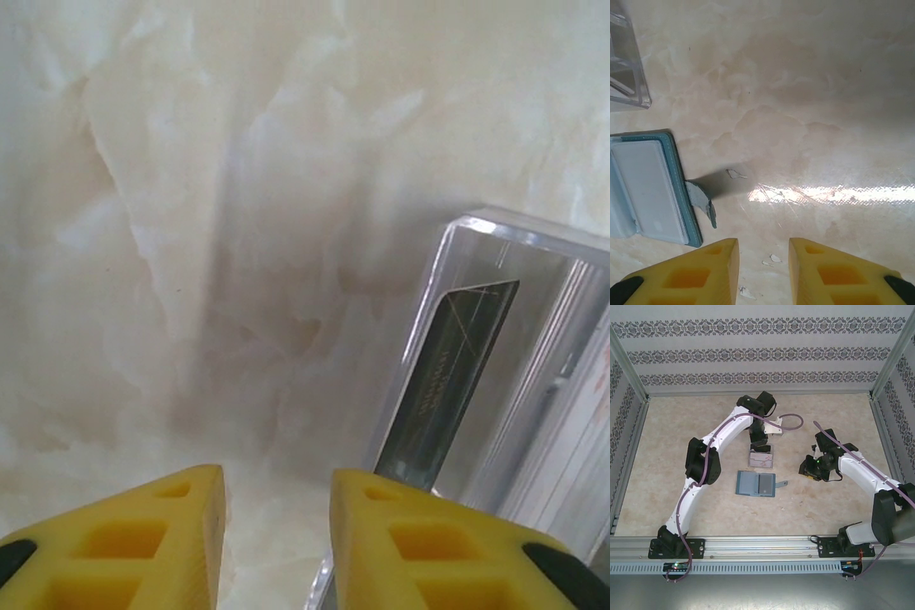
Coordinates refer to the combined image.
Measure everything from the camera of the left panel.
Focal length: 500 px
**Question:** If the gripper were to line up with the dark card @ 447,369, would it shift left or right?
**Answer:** Right!

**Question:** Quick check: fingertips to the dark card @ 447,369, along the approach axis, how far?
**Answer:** Roughly 6.1 centimeters.

